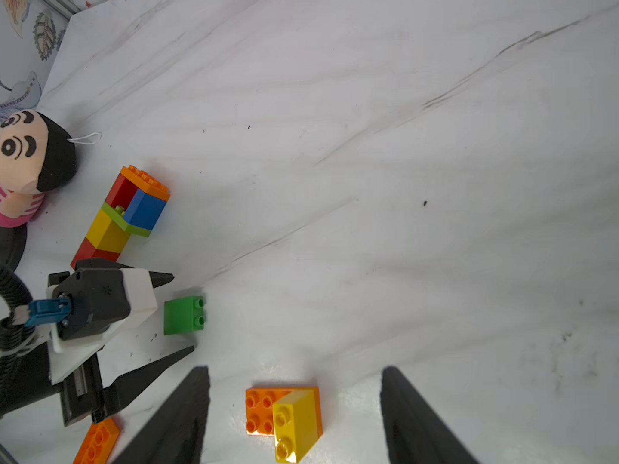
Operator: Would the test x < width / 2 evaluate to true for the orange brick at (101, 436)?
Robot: yes
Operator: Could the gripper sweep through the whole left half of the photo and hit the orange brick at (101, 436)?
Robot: yes
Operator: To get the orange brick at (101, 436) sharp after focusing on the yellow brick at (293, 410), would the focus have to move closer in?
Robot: no
